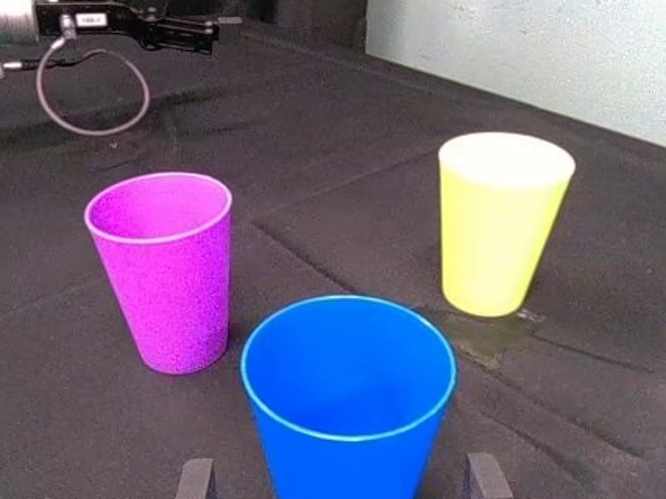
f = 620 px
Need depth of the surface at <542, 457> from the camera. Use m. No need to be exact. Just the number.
0.25

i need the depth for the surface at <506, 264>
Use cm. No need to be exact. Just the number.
31

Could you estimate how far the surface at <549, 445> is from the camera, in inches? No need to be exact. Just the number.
10

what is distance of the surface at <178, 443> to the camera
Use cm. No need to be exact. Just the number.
26

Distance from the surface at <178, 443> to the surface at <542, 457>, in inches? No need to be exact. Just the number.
6

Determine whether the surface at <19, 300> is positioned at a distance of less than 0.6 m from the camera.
Yes

